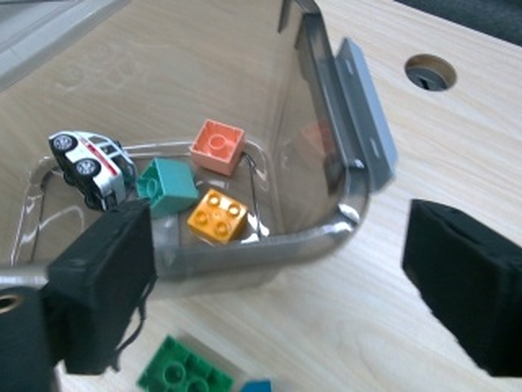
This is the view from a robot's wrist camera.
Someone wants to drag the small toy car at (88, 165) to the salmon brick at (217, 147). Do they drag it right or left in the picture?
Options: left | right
right
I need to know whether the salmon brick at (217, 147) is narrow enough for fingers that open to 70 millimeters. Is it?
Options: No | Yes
Yes
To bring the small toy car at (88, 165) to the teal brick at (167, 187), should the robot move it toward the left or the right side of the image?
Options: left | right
right
